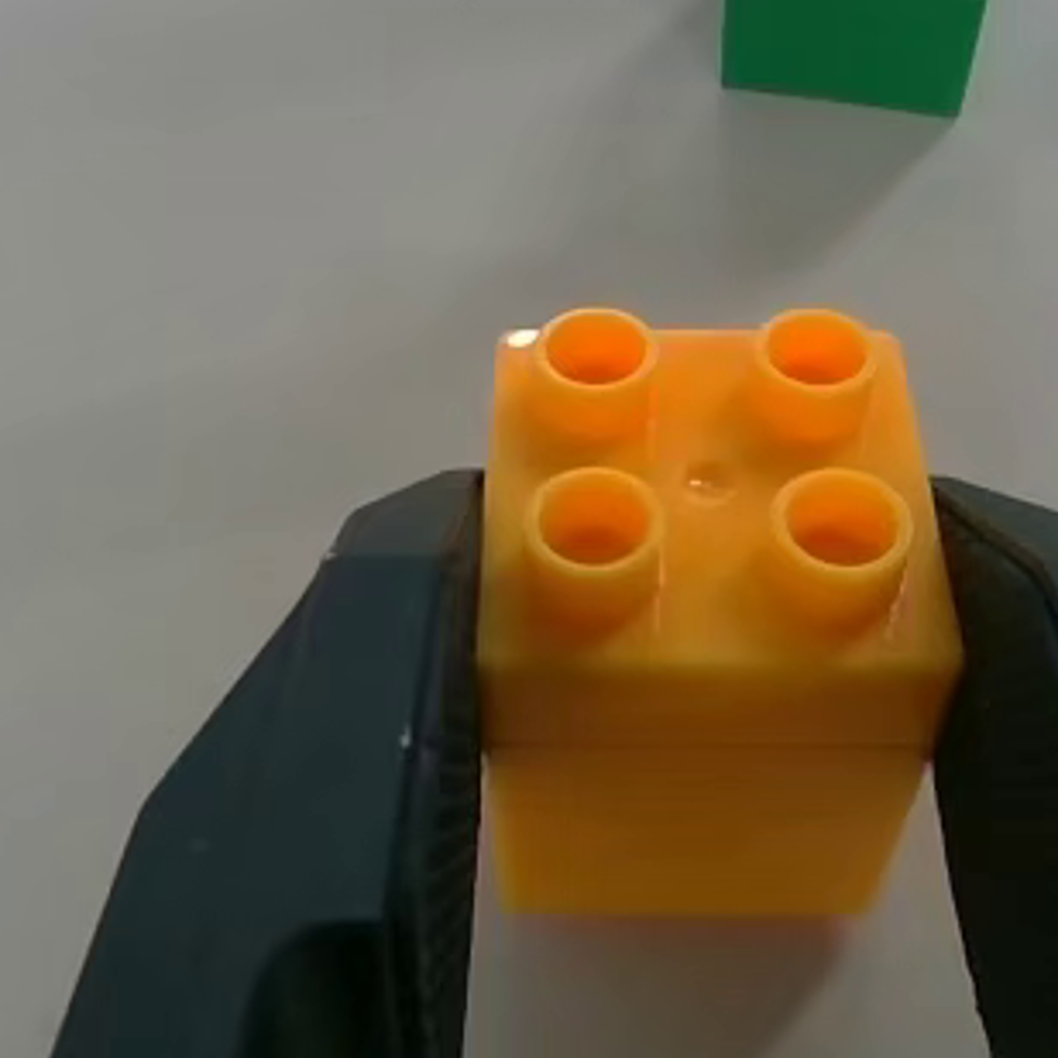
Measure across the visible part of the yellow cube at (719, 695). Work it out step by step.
Physical size ~ 4.4 cm
Endpoints: (719, 331), (719, 918)
Size in the image = 918 - 331 = 587 px
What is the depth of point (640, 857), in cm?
10.2
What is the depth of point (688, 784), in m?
0.094
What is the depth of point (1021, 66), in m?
0.174
